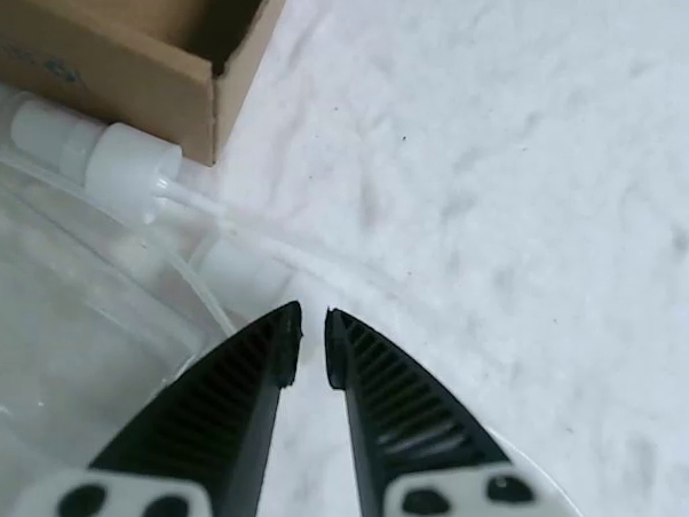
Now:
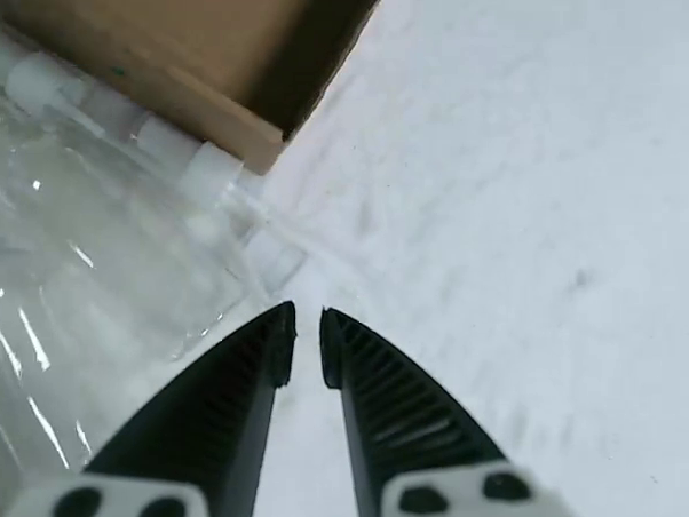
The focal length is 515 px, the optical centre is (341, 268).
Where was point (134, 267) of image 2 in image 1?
[37, 328]
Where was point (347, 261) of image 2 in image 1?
[353, 268]
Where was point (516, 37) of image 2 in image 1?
out of view
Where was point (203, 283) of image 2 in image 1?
[146, 335]
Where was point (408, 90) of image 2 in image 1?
[395, 29]
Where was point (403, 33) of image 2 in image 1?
out of view
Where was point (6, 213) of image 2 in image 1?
out of view
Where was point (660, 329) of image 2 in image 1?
out of view
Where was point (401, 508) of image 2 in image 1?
on the gripper
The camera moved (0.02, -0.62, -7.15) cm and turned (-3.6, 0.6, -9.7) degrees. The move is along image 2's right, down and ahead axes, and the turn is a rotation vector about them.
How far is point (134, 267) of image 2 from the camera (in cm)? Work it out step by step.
Match in image 1: (37, 328)
Lens distortion: small
Corrected for the turn = (37, 328) rotated by (3.6, -0.6, 9.7) degrees = (27, 243)
Shift in x = 27 - 134 = -107 px
Pixels from centre = 27 - 341 = -314 px
Depth = (focal length * move right - pixels from centre * move ahead) / shift = (515 * 0.02 - (-314) * (-7.15)) / (-107) = (10.3 - 2245.1) / (-107) = -2234.8 / (-107) = 20.9 cm
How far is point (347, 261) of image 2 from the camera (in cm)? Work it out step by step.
Match in image 1: (353, 268)
Lens distortion: small
Corrected for the turn = (353, 268) rotated by (3.6, -0.6, 9.7) degrees = (350, 237)
Shift in y = 237 - 261 = -24 px
Pixels from centre = 237 - 268 = -31 px
Depth = (focal length * move down - pixels from centre * move ahead) / shift = (515 * (-0.62) - (-31) * (-7.15)) / (-24) = (-319.3 - 221.65) / (-24) = -540.95 / (-24) = 22.5 cm
